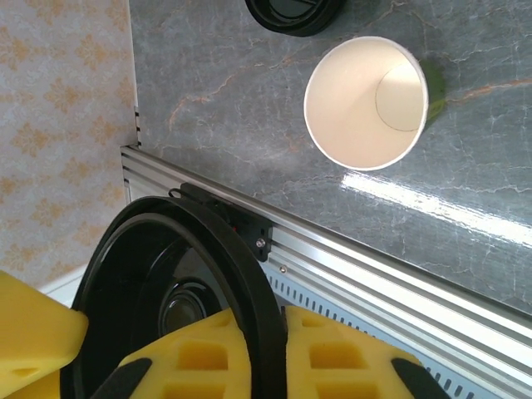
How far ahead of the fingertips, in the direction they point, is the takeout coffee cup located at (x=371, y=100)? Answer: 25.1 cm
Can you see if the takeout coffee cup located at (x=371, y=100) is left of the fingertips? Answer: Nope
